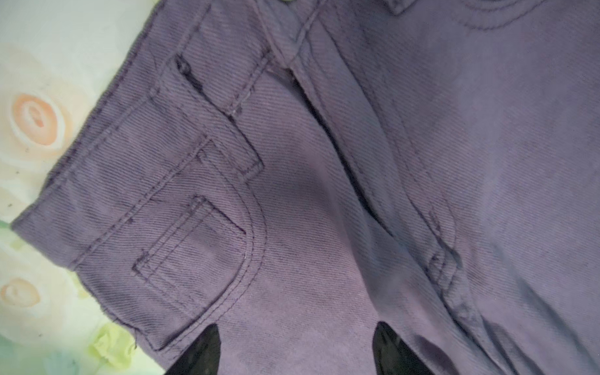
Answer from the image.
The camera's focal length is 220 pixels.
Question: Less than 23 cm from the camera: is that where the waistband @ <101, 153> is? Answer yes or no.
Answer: Yes

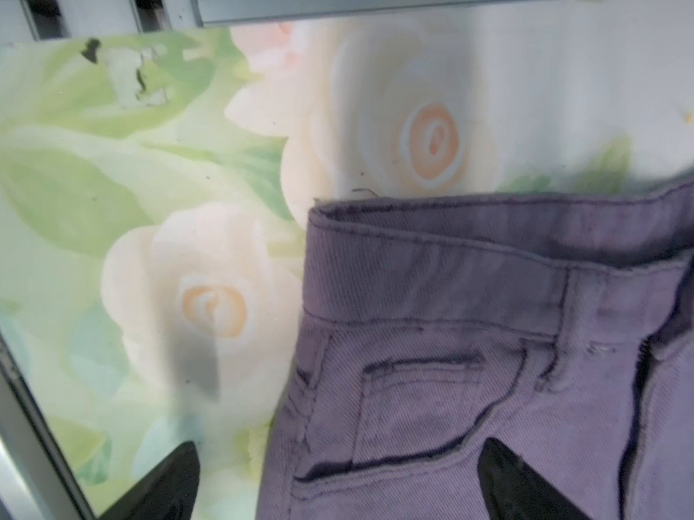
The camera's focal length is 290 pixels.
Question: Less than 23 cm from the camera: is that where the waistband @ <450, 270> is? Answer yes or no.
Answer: Yes

